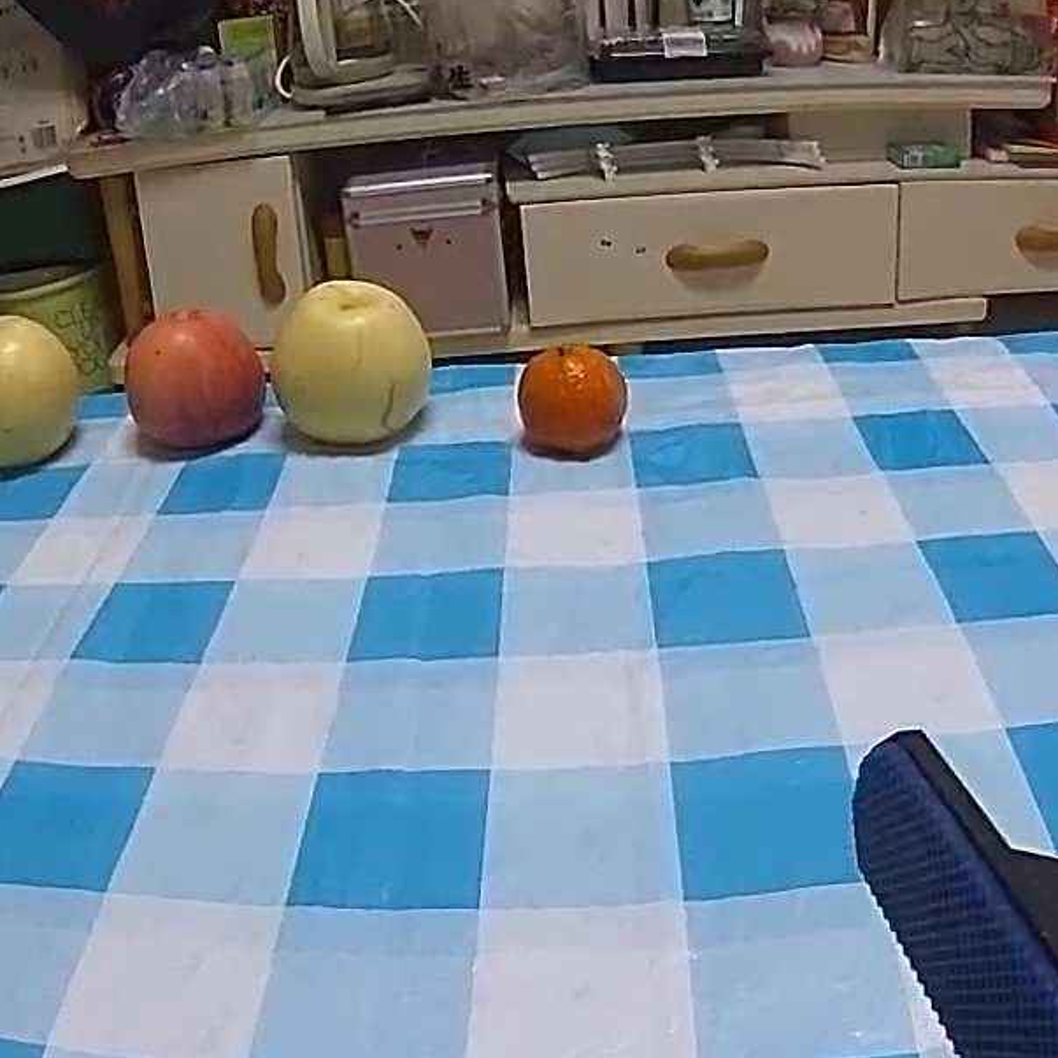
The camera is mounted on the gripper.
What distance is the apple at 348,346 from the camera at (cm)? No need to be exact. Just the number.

51

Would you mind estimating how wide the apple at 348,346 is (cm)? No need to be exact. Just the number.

8

